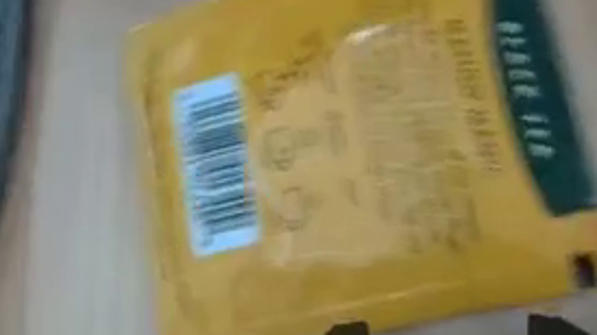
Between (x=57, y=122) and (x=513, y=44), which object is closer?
(x=513, y=44)

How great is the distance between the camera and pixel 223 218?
0.115 metres

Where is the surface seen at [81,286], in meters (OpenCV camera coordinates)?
(-0.037, 0.021, 0.127)

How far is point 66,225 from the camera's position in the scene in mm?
131

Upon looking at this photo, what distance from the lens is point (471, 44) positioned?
10.8cm

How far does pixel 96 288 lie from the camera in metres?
0.126

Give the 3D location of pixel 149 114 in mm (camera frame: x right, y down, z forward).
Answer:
(-25, -9, 125)

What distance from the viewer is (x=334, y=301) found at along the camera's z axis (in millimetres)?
106

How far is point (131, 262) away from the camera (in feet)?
0.408

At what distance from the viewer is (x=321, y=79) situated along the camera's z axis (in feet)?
0.376

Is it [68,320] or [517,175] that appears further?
[68,320]

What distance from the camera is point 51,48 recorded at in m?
0.141

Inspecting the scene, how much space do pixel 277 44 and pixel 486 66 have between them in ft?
0.113

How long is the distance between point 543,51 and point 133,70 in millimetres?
70

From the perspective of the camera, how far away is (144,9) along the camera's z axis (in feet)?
0.443

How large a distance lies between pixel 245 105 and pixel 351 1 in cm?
2.4

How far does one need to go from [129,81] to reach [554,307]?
0.082 metres

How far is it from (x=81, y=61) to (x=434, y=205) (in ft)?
0.240

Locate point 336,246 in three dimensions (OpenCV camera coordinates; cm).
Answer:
(0.6, 1.2, 10.8)

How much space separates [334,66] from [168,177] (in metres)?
0.033
